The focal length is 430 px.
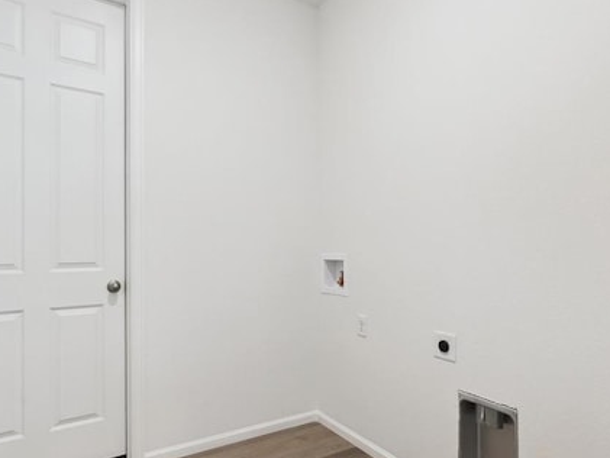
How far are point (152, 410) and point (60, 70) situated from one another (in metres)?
1.71

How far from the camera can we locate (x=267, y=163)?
100 inches

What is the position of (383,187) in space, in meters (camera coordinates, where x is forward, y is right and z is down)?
(2.21, 0.40, -0.21)

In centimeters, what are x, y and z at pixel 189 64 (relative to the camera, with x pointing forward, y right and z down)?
(229, -62, -87)

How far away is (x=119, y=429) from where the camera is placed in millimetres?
2148

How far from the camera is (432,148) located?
193cm

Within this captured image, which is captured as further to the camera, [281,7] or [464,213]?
[281,7]

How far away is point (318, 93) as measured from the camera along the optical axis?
9.00 ft

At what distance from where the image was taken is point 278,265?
258cm

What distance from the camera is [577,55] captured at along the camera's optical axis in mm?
1400

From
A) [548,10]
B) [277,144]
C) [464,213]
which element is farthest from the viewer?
[277,144]

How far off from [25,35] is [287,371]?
2190 mm

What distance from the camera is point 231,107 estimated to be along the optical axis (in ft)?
7.96

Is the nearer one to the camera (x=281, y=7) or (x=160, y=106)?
(x=160, y=106)

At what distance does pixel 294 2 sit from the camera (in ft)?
8.75

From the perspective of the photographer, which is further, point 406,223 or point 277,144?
point 277,144

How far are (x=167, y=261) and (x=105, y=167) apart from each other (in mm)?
557

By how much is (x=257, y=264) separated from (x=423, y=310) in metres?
1.00

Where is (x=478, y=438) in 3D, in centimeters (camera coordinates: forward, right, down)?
(178, 72, 87)

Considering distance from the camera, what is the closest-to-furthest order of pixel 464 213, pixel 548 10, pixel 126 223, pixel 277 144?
pixel 548 10, pixel 464 213, pixel 126 223, pixel 277 144

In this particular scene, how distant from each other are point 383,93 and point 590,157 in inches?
43.1

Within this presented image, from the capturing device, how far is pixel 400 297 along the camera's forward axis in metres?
2.09

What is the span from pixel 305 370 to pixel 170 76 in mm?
1863
